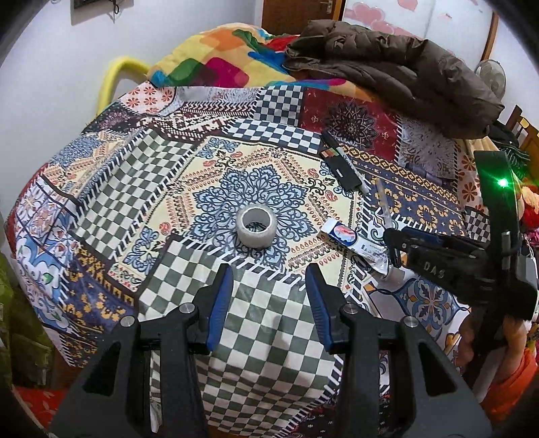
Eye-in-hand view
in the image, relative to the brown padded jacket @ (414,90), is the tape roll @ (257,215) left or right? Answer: Left.
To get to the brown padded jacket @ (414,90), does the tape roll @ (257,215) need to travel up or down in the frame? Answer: Up.
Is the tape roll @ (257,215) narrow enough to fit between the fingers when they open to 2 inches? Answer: Yes.
